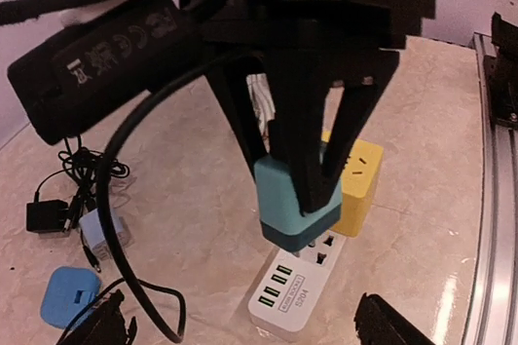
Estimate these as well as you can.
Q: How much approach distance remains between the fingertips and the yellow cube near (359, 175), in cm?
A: 15.5 cm
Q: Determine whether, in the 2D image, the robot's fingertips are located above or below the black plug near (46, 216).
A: Below
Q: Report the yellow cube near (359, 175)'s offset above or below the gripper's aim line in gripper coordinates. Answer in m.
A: Down: 0.044 m
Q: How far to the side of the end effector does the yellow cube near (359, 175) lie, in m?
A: Right: 0.094 m
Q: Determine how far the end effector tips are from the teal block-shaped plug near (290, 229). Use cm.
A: 6.4 cm
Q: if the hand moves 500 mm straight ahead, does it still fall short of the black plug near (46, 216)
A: No
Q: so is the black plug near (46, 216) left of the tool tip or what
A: Yes
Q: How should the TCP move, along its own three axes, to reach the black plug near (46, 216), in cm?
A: Left: 22.0 cm; down: 13.9 cm; forward: 21.8 cm
